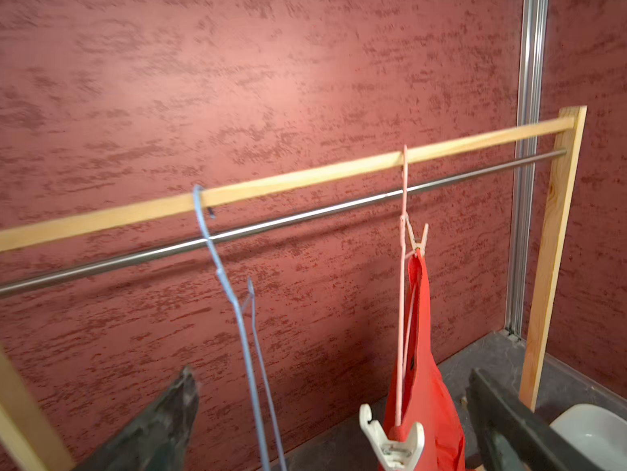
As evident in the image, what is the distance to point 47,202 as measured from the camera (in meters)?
0.386

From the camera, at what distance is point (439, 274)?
679 mm

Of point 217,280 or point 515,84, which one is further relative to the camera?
point 515,84

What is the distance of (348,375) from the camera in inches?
25.66

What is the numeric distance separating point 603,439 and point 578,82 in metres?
0.691

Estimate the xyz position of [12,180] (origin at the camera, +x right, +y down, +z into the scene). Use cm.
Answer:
(-37.5, -6.4, 36.9)

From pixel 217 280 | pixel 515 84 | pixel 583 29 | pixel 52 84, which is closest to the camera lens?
pixel 52 84

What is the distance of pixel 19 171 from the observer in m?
0.368

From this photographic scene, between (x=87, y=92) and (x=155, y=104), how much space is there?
0.074 metres

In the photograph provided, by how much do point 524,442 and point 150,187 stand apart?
0.472m

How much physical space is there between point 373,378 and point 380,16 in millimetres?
734

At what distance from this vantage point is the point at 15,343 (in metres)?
0.417

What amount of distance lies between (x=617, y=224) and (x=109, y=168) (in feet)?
3.147

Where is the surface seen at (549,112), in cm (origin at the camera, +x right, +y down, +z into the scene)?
(57.4, -28.0, 61.4)

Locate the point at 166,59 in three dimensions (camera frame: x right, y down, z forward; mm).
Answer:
(-199, -225, 385)

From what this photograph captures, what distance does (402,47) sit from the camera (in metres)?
0.496

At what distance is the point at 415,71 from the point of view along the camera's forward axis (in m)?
0.517

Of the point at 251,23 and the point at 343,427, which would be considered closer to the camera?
the point at 251,23

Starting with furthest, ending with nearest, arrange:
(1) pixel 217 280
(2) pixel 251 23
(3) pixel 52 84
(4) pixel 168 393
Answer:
(1) pixel 217 280 > (2) pixel 251 23 > (3) pixel 52 84 > (4) pixel 168 393

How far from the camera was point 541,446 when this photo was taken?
6.1 cm

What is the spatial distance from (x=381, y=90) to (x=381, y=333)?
0.504 meters

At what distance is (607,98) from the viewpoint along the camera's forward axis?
1.683 ft

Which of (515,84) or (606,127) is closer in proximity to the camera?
(606,127)
